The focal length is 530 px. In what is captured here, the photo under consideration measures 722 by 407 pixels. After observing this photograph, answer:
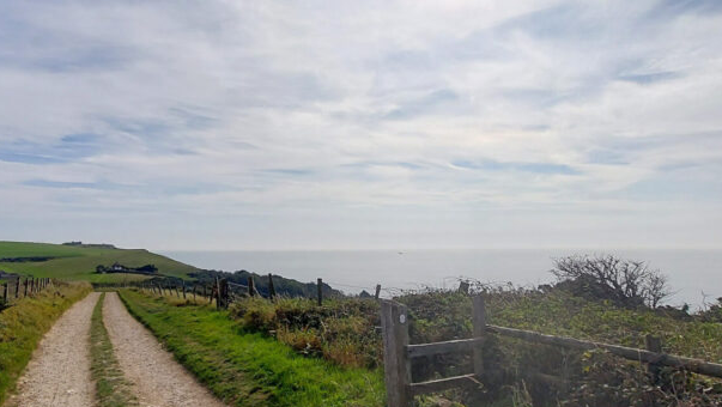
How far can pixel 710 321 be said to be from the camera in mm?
10979

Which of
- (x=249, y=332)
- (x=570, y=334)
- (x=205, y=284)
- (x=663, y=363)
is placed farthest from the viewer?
(x=205, y=284)

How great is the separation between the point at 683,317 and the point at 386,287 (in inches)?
269

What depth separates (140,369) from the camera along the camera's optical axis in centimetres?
1400

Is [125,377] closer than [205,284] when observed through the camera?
Yes

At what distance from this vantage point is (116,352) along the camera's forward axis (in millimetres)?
16504

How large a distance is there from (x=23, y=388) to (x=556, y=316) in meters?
11.4

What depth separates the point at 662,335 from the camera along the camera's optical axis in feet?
27.3

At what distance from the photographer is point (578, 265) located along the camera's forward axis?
50.7 ft

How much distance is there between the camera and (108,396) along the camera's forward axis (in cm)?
1093

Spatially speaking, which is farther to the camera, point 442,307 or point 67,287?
point 67,287

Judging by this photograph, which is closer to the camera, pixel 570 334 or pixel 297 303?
pixel 570 334

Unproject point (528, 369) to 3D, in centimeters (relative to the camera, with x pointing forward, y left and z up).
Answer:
(836, -228, -237)

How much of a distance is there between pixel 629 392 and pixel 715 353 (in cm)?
155

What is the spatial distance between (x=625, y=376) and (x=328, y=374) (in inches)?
235

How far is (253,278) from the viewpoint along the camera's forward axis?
26361mm

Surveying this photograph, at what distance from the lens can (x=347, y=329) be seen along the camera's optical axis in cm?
1393

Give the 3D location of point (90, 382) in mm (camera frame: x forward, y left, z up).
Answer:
(12366, 6673, -4444)

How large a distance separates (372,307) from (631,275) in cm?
658

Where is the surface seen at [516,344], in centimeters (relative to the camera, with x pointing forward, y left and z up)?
(878, -223, -212)

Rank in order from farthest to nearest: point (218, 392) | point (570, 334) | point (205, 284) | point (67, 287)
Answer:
point (67, 287), point (205, 284), point (218, 392), point (570, 334)

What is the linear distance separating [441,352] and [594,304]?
15.7ft

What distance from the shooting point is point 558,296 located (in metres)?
12.9
